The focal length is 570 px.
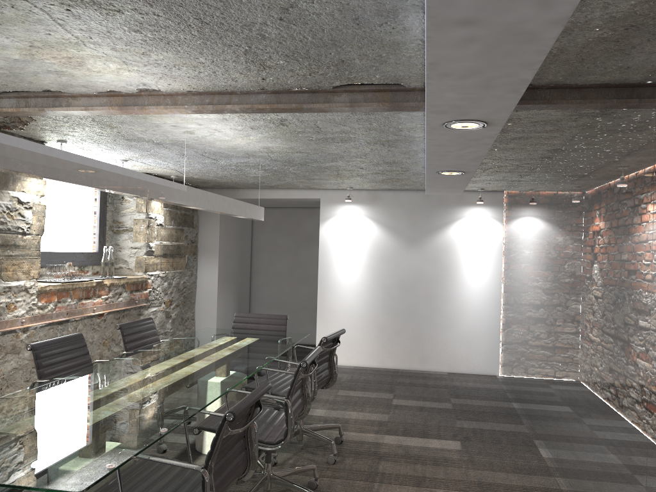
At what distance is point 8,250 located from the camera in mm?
3971

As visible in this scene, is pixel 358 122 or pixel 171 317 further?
pixel 171 317

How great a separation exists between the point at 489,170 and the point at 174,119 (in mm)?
2857

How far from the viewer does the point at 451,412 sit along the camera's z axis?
16.4ft

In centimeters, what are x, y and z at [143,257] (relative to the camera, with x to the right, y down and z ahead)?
(-192, 12, 592)

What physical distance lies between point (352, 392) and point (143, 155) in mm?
2965

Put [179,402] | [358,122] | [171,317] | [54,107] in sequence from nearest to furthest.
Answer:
[179,402]
[54,107]
[358,122]
[171,317]

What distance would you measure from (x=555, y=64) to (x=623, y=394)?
1461mm

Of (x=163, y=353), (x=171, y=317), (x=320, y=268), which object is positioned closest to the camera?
(x=163, y=353)

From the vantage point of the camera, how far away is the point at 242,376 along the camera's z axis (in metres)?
3.04

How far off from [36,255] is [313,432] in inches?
95.9

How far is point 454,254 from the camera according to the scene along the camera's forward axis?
671 cm

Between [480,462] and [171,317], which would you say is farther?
[171,317]

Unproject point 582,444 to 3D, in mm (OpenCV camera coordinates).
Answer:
(1403, 1095, 3137)

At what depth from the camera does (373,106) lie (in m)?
2.60

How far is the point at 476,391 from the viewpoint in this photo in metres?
5.80

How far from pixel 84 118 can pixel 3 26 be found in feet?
4.82

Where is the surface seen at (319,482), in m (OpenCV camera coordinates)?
(-0.05, 1.42, 3.42)

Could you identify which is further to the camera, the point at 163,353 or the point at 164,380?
the point at 163,353

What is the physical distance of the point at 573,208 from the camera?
137 inches

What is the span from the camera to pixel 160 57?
227 cm

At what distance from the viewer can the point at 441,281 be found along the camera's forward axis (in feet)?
22.1

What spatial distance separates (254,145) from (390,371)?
3.54 meters
